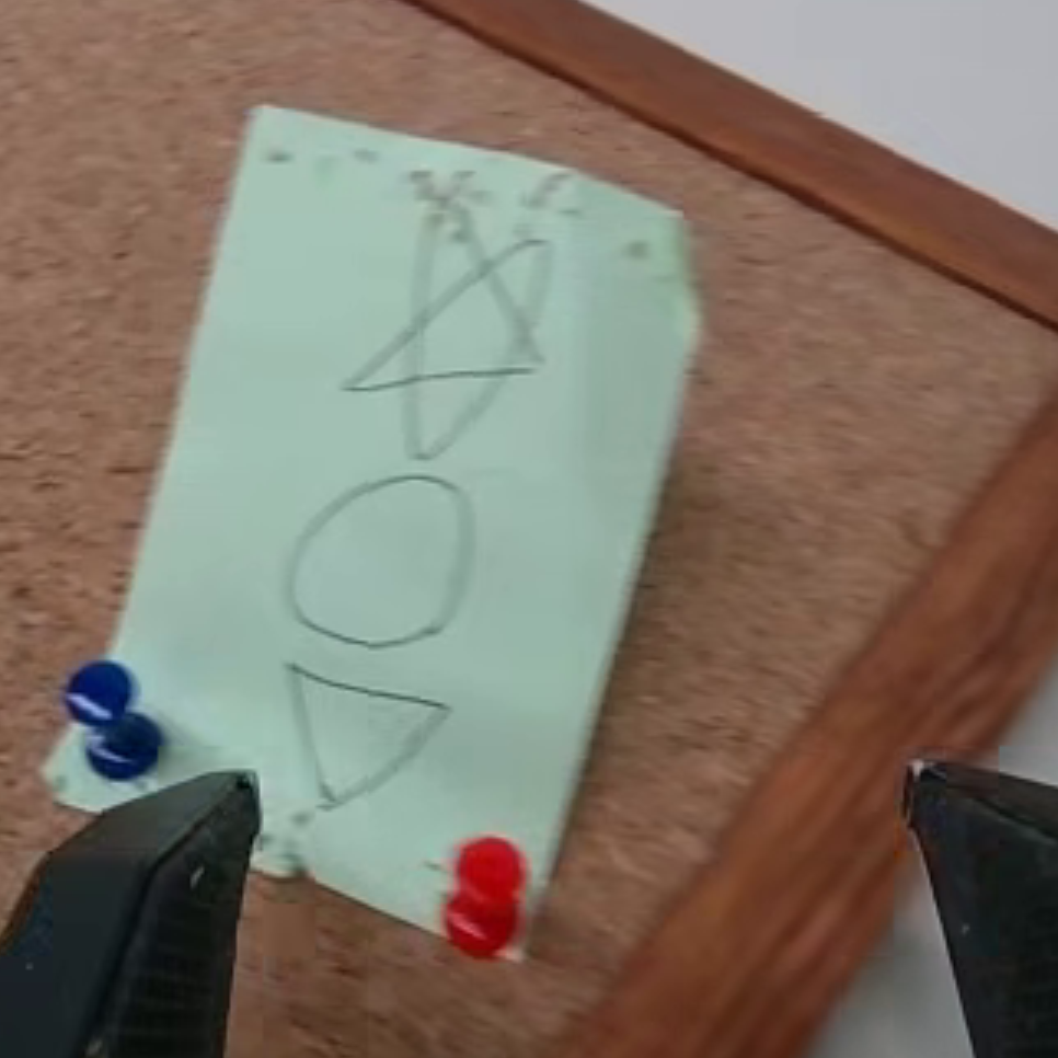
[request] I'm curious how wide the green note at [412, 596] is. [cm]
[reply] Best guess: 5.1 centimeters.
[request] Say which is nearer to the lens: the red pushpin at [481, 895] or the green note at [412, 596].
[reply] The red pushpin is closest.
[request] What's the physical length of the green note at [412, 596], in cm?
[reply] 7.3 centimeters, roughly.
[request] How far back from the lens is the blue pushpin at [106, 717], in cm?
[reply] Approximately 11.9 centimeters.
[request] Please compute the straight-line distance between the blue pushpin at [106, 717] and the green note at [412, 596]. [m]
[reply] About 0.034 meters.
